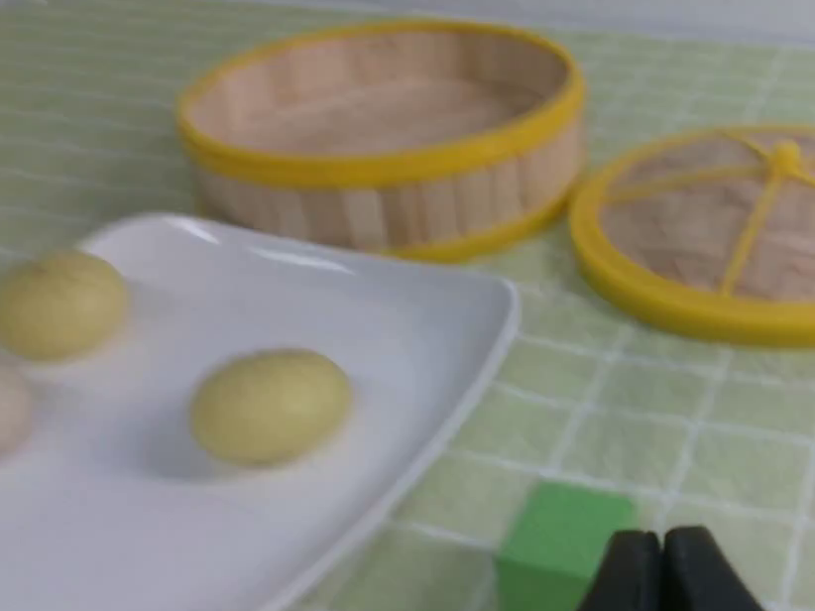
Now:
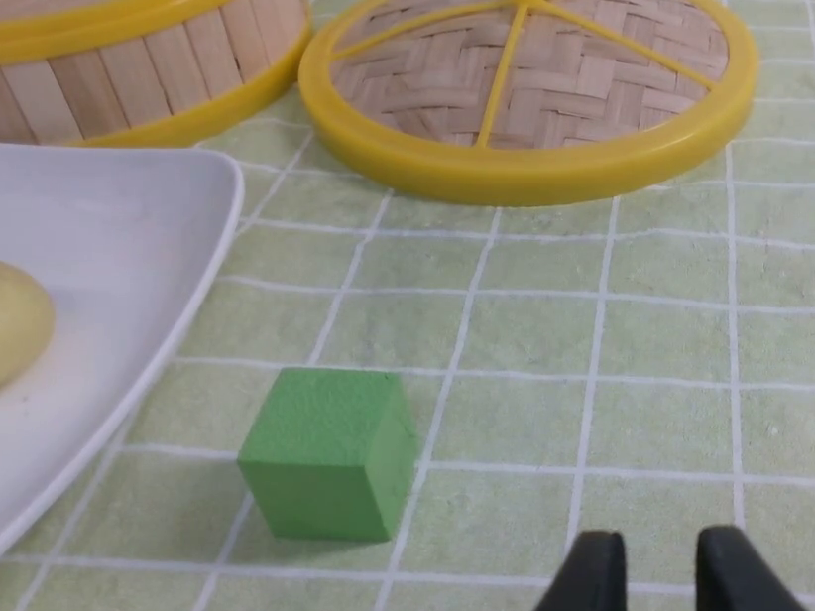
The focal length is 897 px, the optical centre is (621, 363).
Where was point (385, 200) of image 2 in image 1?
[627, 328]
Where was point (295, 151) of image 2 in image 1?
[556, 275]
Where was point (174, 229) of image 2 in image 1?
[454, 336]
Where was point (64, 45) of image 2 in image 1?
[393, 176]
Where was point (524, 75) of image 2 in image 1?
[771, 234]
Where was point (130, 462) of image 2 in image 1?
[392, 536]
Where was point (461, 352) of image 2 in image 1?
[682, 479]
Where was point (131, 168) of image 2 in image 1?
[427, 281]
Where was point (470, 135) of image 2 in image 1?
[714, 282]
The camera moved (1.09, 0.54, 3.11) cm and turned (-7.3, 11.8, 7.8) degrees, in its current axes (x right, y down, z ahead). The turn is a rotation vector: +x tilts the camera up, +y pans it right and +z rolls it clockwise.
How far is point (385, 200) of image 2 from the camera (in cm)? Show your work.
In image 1: (627, 328)
Lens distortion: small
Corrected for the turn = (627, 328) rotated by (7.3, -11.8, -7.8) degrees = (426, 223)
Parallax in x = 426 - 385 = 41 px
Pixels from centre = 426 - 621 = -195 px
Depth = (focal length · move right - pixels from centre · move ahead) / parallax = (897 · 1.09 - (-195) · 3.11) / 41 = (977.73 - (-606.45)) / 41 = 1584.18 / 41 = 38.6 cm
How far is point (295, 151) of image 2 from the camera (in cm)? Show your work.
In image 1: (556, 275)
Lens distortion: small
Corrected for the turn = (556, 275) rotated by (7.3, -11.8, -7.8) degrees = (341, 175)
Parallax in x = 341 - 295 = 46 px
Pixels from centre = 341 - 621 = -280 px
Depth = (focal length · move right - pixels from centre · move ahead) / parallax = (897 · 1.09 - (-280) · 3.11) / 46 = (977.73 - (-870.8)) / 46 = 1848.53 / 46 = 40.2 cm
